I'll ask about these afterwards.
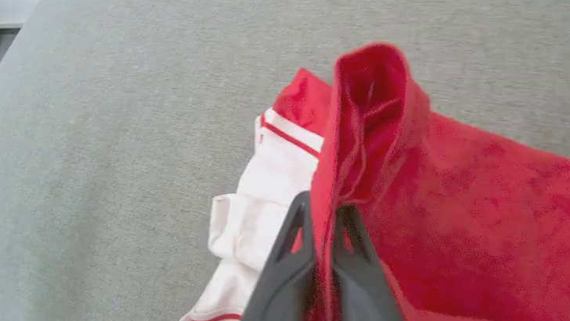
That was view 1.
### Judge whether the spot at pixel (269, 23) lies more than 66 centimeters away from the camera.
Nope.

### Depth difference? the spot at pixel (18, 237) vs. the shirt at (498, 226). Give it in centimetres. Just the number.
20.3

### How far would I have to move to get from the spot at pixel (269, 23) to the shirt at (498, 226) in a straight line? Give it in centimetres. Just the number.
24.0

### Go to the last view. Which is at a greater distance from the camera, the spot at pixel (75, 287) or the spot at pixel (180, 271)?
spot at pixel (75, 287)

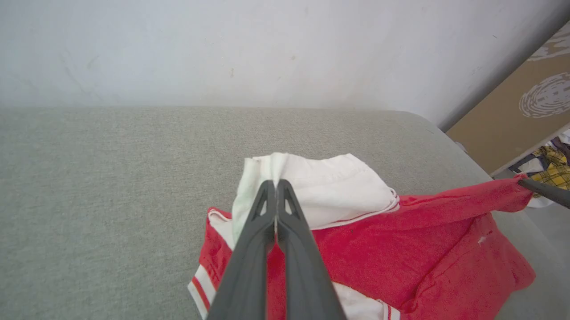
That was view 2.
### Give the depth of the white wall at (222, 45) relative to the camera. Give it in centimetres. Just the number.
39.1

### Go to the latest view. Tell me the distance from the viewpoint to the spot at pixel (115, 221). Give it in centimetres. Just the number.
18.1

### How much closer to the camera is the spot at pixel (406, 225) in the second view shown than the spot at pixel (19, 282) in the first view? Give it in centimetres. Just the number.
8.4

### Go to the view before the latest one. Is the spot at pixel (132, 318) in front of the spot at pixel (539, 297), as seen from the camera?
Nope.

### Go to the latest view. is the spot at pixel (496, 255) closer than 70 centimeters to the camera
Yep.

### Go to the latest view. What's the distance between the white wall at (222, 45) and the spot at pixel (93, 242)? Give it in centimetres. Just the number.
36.5

